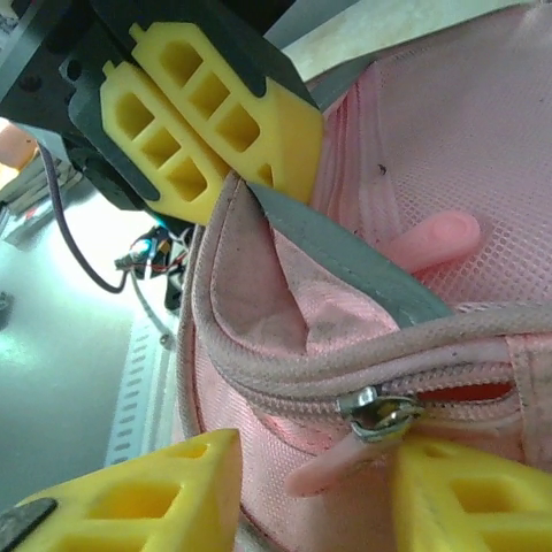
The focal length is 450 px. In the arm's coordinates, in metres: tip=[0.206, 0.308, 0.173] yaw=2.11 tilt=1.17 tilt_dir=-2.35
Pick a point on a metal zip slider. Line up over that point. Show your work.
Metal zip slider: pixel (378, 414)
Going straight down, the gripper lands at: (316, 451)
Error right in the image ≈ 0.020 m
Error up in the image ≈ 0.000 m
Image right, in the arm's axes = (cos(yaw), sin(yaw)) = (cos(2.11), sin(2.11)) = (-0.513, 0.858)
Image up, in the arm's axes = (-sin(yaw), cos(yaw)) = (-0.858, -0.513)
Move = error right · image right + error up · image up = 0.020 · (-0.513, 0.858) + 0.000 · (-0.858, -0.513) = (-0.010, 0.017) m
Target = tip + move = (0.206, 0.308) + (-0.010, 0.017) = (0.196, 0.325) m
Distance to move = √((-0.010)² + 0.017²) = 0.01972 m
Already lined up (within 0.02 m)? 0.01972 < 0.02, so yes
